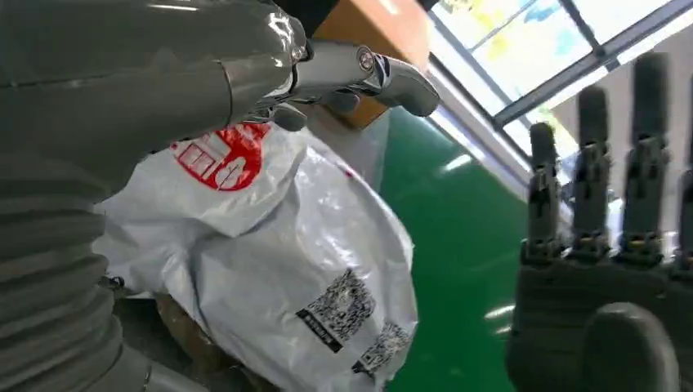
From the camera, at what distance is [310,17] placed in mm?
266
